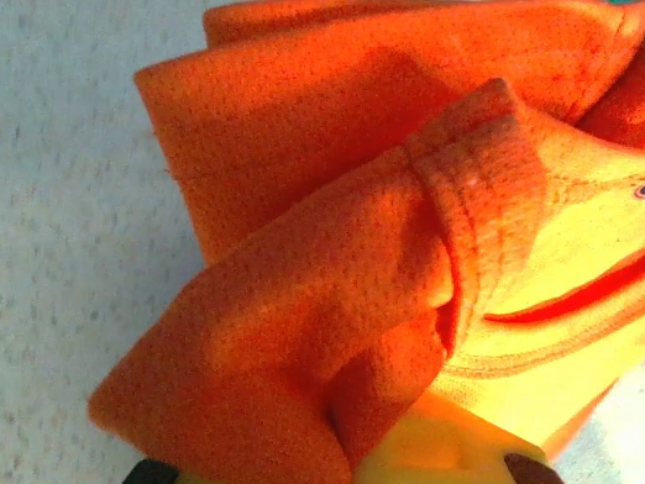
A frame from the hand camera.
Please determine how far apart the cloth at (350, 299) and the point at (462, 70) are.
~5.9 cm
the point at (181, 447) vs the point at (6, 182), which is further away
The point at (6, 182)
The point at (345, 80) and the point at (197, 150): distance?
~3.0 cm
